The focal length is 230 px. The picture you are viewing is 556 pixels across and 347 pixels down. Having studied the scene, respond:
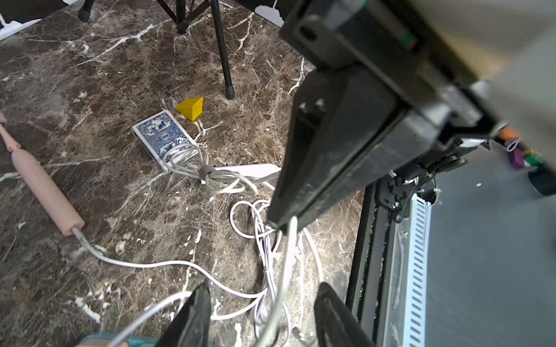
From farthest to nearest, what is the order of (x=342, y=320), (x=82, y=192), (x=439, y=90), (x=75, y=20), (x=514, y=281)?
(x=514, y=281) > (x=75, y=20) > (x=82, y=192) > (x=439, y=90) > (x=342, y=320)

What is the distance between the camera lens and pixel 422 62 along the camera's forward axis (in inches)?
3.57

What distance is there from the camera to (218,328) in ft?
0.987

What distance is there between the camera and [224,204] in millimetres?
369

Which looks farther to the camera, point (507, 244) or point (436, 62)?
point (507, 244)

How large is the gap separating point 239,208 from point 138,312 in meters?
0.183

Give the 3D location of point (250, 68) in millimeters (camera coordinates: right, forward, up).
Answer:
(-66, 515, 227)

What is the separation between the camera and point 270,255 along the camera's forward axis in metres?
0.341

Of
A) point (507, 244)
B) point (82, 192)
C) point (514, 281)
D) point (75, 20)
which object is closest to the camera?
point (82, 192)

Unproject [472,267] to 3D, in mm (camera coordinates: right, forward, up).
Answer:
(374, 486, -169)

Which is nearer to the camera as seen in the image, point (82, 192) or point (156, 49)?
point (82, 192)

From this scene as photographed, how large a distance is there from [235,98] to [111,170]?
0.257 metres

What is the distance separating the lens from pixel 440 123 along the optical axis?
9.6 centimetres

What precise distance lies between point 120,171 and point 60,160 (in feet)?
0.273

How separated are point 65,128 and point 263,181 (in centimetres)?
32.6

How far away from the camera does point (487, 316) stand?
1.473 ft

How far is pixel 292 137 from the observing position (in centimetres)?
13.3

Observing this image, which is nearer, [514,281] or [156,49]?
[156,49]

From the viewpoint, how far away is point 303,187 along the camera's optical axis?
0.108 metres

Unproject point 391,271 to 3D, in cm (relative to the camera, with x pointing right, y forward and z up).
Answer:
(19.3, 42.1, -15.8)

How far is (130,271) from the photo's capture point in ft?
0.952

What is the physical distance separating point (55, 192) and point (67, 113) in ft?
0.458

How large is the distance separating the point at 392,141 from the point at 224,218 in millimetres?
305
